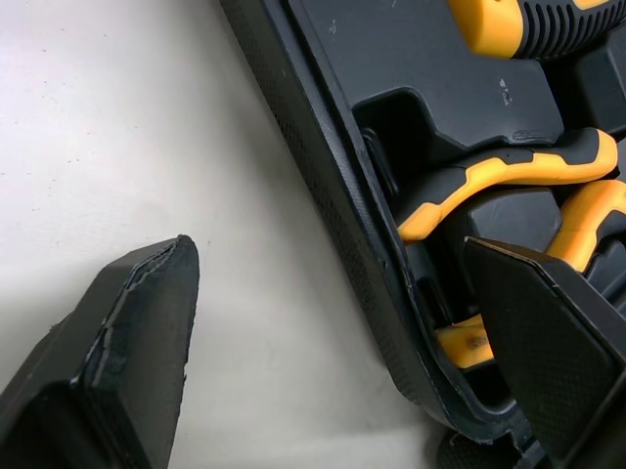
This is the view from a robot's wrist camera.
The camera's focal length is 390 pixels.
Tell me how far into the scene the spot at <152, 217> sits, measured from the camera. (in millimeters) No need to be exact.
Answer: 102
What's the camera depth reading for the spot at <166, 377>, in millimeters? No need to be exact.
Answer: 74
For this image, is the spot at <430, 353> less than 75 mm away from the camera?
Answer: nope
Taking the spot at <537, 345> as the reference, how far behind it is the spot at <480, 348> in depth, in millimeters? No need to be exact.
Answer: 26
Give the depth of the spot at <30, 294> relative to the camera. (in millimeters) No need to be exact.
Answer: 90
